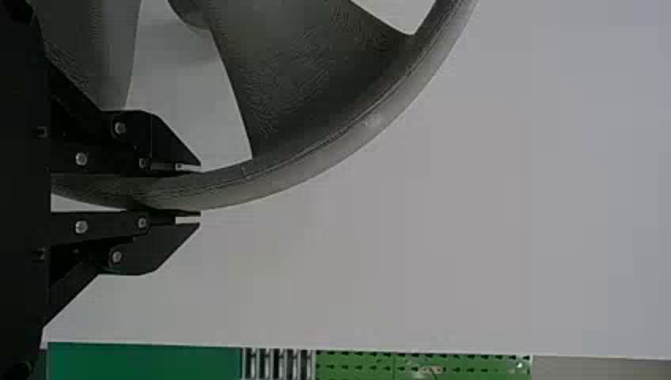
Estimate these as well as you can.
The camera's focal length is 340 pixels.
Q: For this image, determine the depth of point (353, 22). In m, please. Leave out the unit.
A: 0.150
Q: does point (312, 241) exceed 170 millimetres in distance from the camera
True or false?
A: True
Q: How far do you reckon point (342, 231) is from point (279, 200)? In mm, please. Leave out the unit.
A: 65
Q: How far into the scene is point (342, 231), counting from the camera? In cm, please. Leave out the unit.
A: 31.5
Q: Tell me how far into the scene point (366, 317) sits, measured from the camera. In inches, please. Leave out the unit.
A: 12.5
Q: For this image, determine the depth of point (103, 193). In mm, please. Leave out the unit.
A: 132
